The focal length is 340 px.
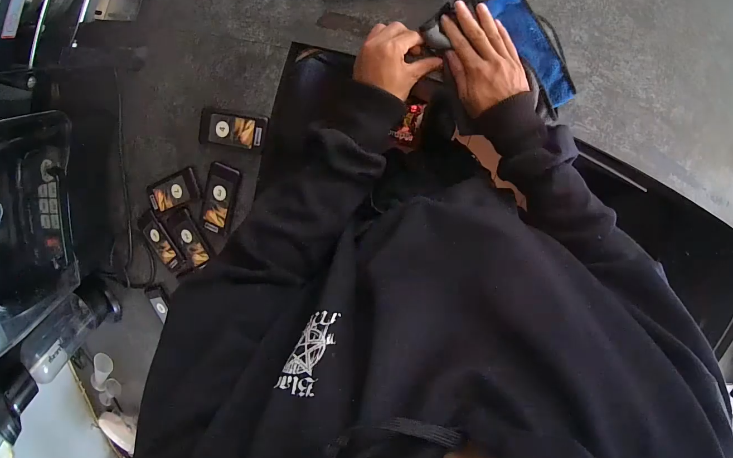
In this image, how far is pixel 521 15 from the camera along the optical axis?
317 mm

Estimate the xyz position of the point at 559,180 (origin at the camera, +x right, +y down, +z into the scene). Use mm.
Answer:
(196, -50, 309)

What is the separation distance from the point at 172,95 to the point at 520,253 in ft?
1.531

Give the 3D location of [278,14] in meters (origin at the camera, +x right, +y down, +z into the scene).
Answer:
(-0.120, -0.259, 0.353)

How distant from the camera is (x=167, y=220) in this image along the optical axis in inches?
17.75

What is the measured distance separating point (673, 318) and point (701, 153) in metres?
0.380

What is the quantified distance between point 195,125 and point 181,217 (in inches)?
5.19

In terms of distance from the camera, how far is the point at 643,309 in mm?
200

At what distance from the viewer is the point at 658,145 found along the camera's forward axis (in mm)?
355

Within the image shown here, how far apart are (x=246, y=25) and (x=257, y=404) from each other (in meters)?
0.407

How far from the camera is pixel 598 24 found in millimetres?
310

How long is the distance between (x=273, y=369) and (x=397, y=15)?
37.6 cm

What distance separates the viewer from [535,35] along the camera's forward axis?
0.320 m

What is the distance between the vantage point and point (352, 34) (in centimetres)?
35.7

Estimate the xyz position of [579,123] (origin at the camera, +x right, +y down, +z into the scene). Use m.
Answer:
(0.272, -0.137, 0.365)

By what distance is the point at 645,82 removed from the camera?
32.5cm

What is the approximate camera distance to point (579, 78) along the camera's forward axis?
34.3cm

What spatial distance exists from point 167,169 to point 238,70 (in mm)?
174
